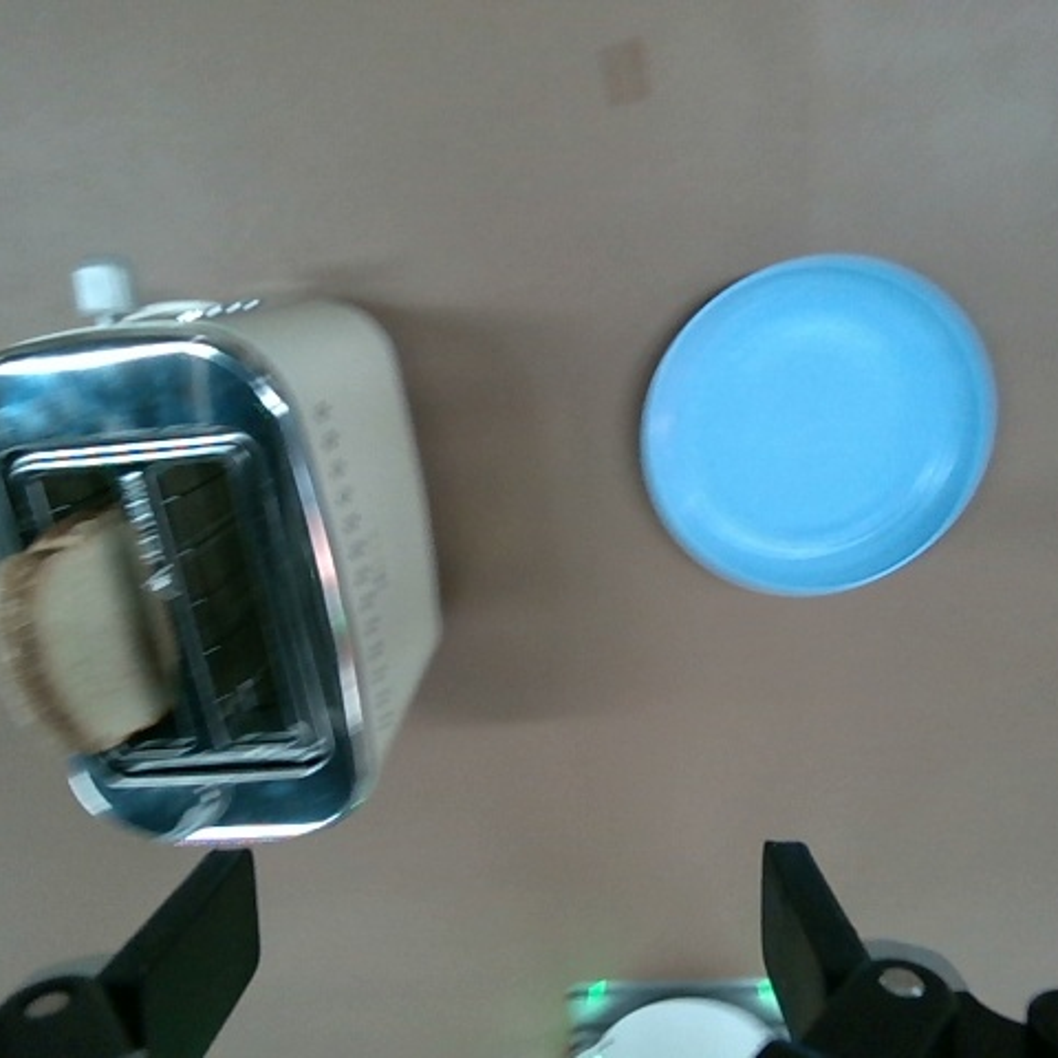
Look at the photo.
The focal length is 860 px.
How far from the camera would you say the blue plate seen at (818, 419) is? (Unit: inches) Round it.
20 in from the camera.
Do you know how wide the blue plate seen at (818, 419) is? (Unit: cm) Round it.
Maybe 20 cm.
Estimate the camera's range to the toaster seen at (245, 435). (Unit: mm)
Its depth is about 349 mm.
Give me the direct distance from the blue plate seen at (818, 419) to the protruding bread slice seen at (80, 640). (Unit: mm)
Roughly 402 mm.
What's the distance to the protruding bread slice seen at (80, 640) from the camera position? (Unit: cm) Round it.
36 cm.
